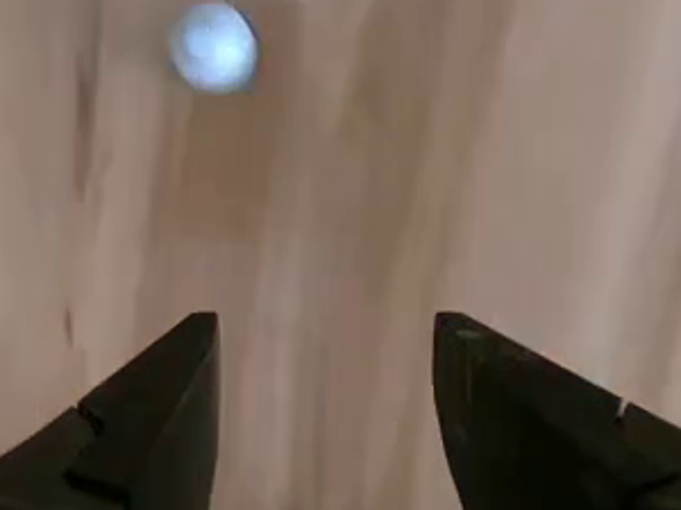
**what is distance of point [518, 255] to the camera
Measure in cm. A rough figure will do. Reply in plain English.**
The camera sees point [518, 255] at a depth of 20 cm.

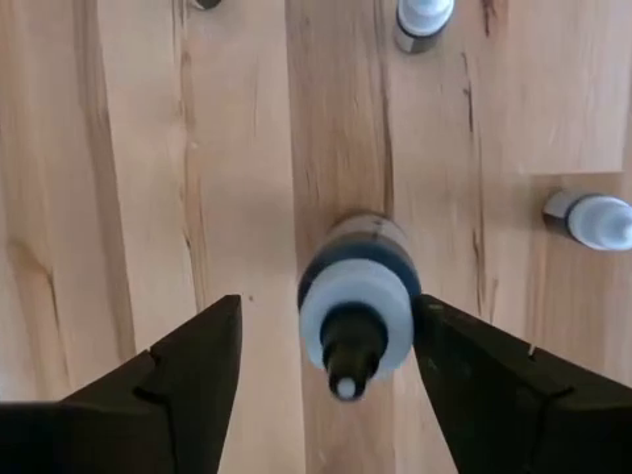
**what is distance of point [169, 113] to the camera
Measure in cm. A rough figure will do. Reply in plain English.**
The camera sees point [169, 113] at a depth of 19 cm.

